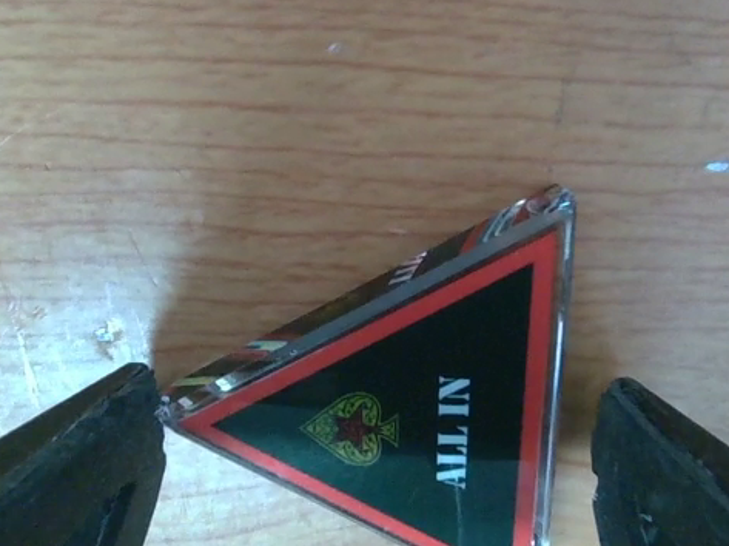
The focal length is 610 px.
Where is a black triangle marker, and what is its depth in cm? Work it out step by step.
Pixel: (416, 434)
Opposite edges: (233, 354), (560, 381)
Size in pixels = √((560 - 233)² + (381 - 354)²) = 328 px
Physical size ≈ 5.0 cm
Depth = focal length · physical size / size in pixels = 610 · 5.0 / 328 = 9.3 cm
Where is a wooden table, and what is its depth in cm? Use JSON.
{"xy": [347, 10], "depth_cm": 8.3}
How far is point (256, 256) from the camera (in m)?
0.09
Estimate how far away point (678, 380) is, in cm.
9.5
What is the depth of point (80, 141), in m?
0.09
